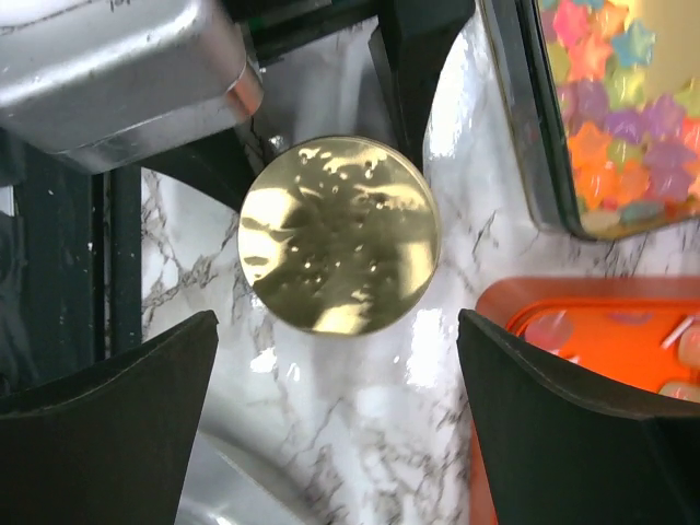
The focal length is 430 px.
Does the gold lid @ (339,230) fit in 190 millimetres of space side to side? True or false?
true
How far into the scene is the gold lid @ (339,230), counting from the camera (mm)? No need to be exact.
170 millimetres
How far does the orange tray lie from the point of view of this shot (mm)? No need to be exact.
180 millimetres
